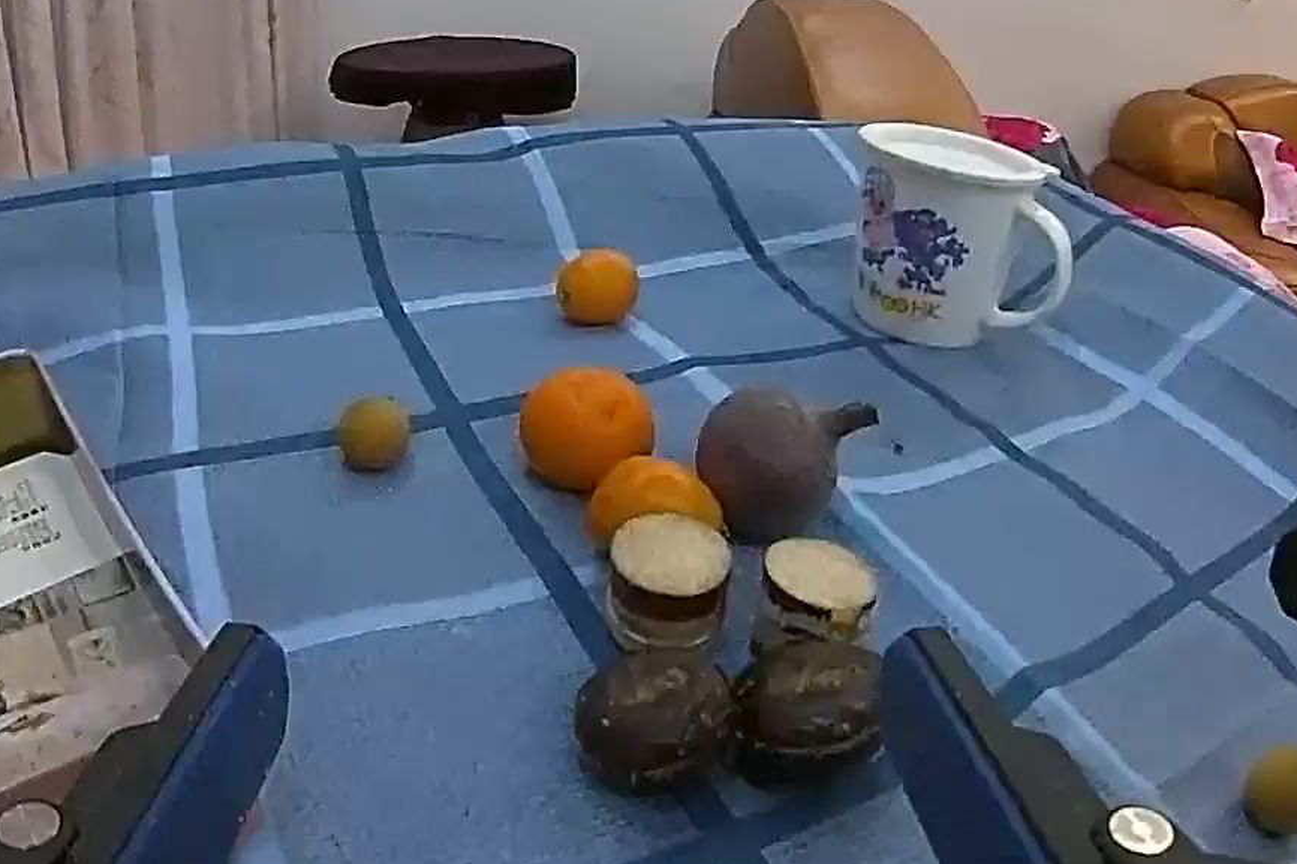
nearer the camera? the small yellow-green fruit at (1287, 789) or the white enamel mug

Of the small yellow-green fruit at (1287, 789) and the white enamel mug, the camera is closer to the small yellow-green fruit.

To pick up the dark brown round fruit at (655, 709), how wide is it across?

The true width of the dark brown round fruit at (655, 709) is 3.6 centimeters.

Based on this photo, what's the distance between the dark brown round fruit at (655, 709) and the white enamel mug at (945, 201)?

From the dark brown round fruit at (655, 709) to the white enamel mug at (945, 201) it is 30.0 centimeters.

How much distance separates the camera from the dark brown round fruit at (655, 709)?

Along the camera's viewing axis, the dark brown round fruit at (655, 709) is 20.8 centimeters out.

